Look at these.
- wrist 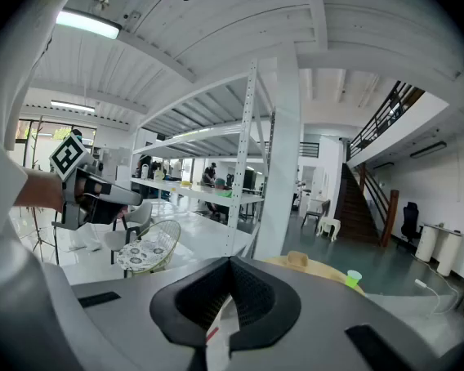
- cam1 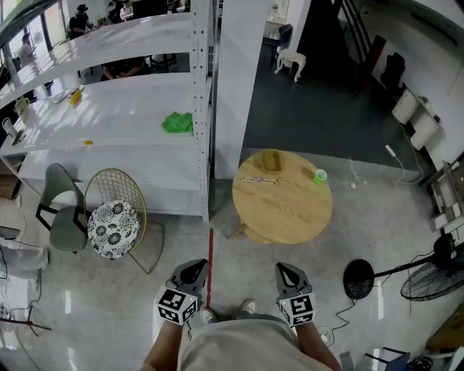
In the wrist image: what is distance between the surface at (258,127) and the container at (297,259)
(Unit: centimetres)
92.4
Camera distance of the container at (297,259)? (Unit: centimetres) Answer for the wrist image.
63.3
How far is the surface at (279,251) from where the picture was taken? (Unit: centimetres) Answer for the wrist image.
97.0
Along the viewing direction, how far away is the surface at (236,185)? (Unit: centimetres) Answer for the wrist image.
67.9
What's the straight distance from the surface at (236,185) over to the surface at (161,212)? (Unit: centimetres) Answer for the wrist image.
128.8
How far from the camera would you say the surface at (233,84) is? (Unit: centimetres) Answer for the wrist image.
81.4
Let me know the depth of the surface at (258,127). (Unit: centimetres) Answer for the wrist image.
83.7
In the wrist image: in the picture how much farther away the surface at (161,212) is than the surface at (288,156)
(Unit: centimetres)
51.6
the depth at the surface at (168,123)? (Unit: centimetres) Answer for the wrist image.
149.3
